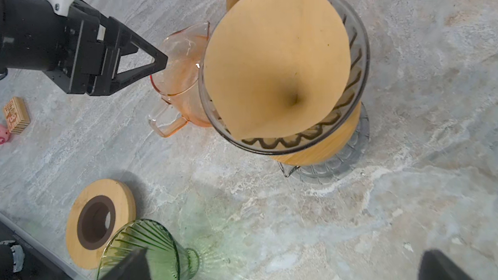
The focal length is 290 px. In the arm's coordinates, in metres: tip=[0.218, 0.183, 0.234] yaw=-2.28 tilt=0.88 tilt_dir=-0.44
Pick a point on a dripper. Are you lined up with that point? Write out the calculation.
Dripper: at (358, 59)
Where the gripper would land if lowered straight down: (348, 233)
Error right in the image ≈ 0.030 m
Error up in the image ≈ 0.096 m
Image right, in the arm's axes = (cos(yaw), sin(yaw)) = (cos(-2.28), sin(-2.28)) = (-0.651, -0.759)
Image up, in the arm's axes = (-sin(yaw), cos(yaw)) = (0.759, -0.651)
Move = error right × image right + error up × image up = 0.030 × (-0.651, -0.759) + 0.096 × (0.759, -0.651) = (0.053, -0.085) m
New position = tip + move = (0.218, 0.183) + (0.053, -0.085) = (0.271, 0.098) m
Length of the move = √(0.053² + (-0.085)²) = 0.100 m
Lined up (within 0.02 m)? 0.100 ≥ 0.02, so no
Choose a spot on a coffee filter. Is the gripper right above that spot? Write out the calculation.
Coffee filter: at (279, 55)
Where the gripper would land if lowered straight down: (348, 233)
Error right in the image ≈ -0.028 m
Error up in the image ≈ 0.123 m
Image right, in the arm's axes = (cos(yaw), sin(yaw)) = (cos(-2.28), sin(-2.28)) = (-0.651, -0.759)
Image up, in the arm's axes = (-sin(yaw), cos(yaw)) = (0.759, -0.651)
Move = error right × image right + error up × image up = -0.028 × (-0.651, -0.759) + 0.123 × (0.759, -0.651) = (0.112, -0.059) m
New position = tip + move = (0.218, 0.183) + (0.112, -0.059) = (0.330, 0.124) m
Length of the move = √(0.112² + (-0.059)²) = 0.127 m
Lined up (within 0.02 m)? 0.127 ≥ 0.02, so no
